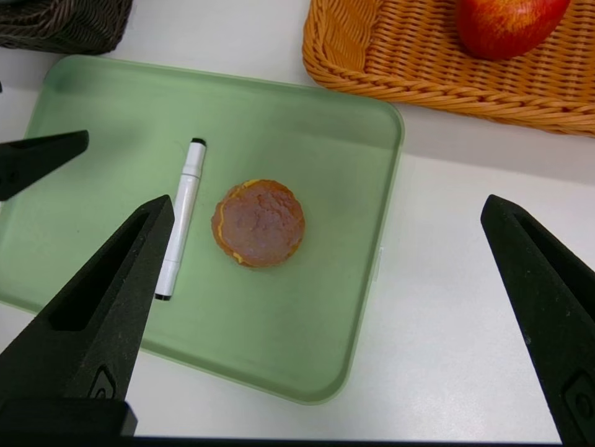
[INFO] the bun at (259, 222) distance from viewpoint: 31 centimetres.
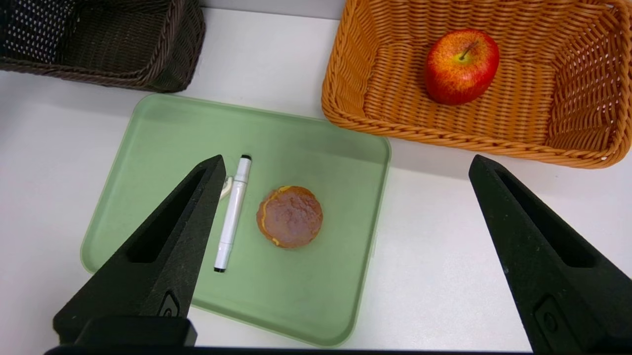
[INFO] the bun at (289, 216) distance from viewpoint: 35 centimetres.
